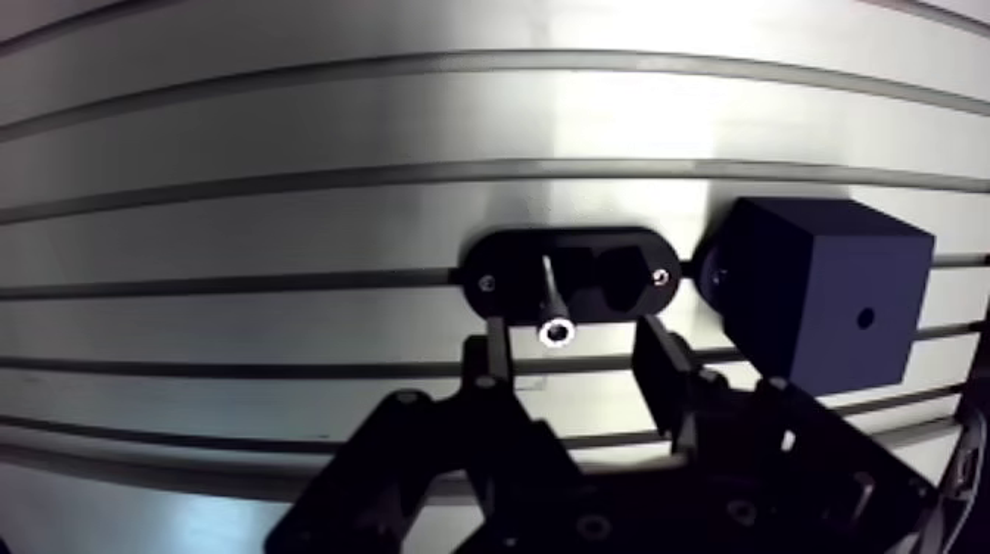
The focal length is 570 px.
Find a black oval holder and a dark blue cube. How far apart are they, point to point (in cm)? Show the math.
Black oval holder: at (570, 276), depth ≈ 25.8 cm
Dark blue cube: at (825, 302), depth ≈ 19.9 cm
Gap in the image plane ≈ 10.0 cm
Depth gap = 25.8 - 19.9 = 5.9 cm
Total distance = √(gap in the image plane² + depth gap²) = √(10.0² + 5.9²) = 11.6 cm
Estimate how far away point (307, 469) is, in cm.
31.1
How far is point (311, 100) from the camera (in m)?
0.240
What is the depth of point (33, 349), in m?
0.284
